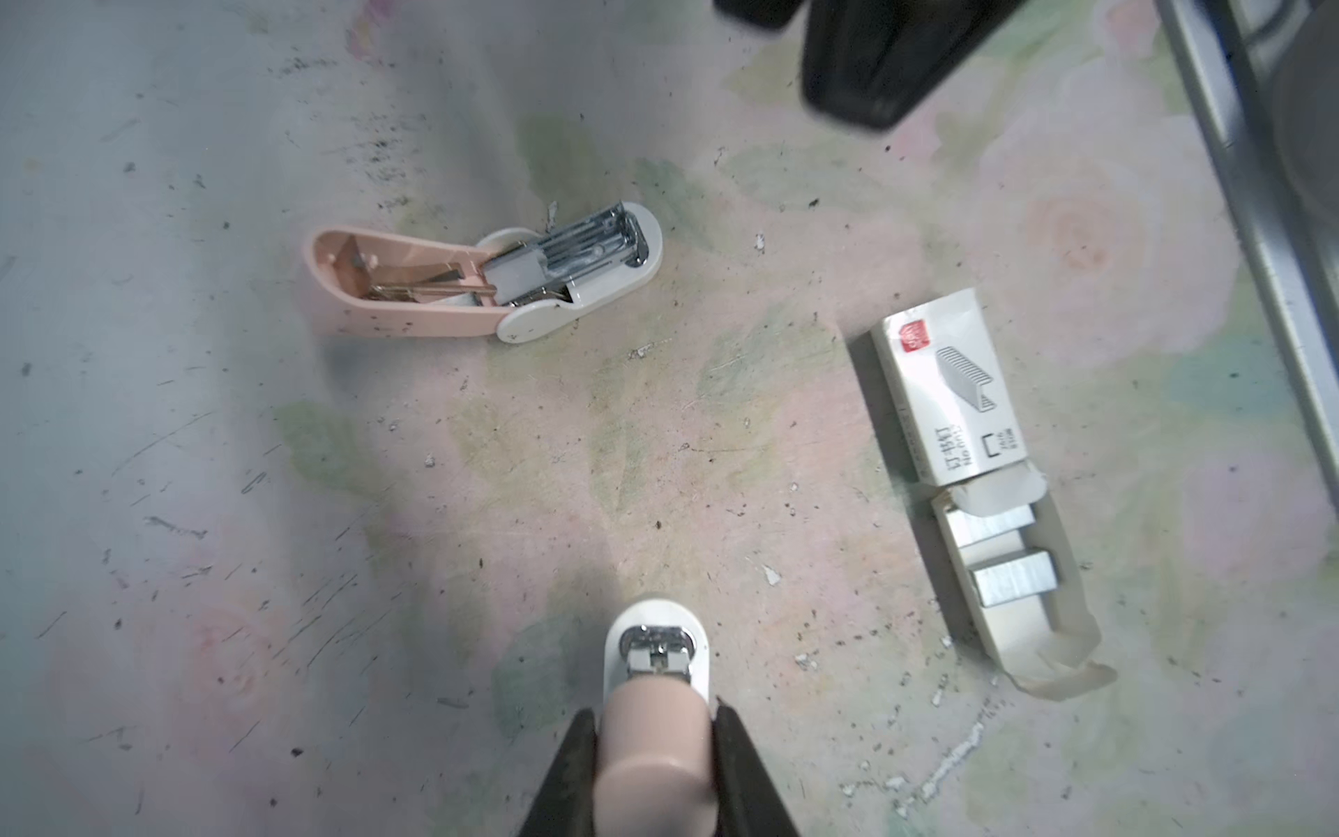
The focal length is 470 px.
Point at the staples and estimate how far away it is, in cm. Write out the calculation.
Location: (1013, 576)
Opposite edges: (977, 589), (1055, 568)
Size in pixels = sqrt((1055 - 977)**2 + (589 - 568)**2) = 81 px
Real size ~ 2.6 cm
Distance from the camera = focal length * real size / size in pixels = 470 * 2.6 / 81 = 15.1 cm
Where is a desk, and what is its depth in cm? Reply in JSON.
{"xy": [217, 508], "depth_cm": 18.5}
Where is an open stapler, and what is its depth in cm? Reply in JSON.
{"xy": [485, 280], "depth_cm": 14.4}
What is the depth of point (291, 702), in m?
0.183
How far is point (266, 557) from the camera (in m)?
0.184
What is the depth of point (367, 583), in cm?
18.1
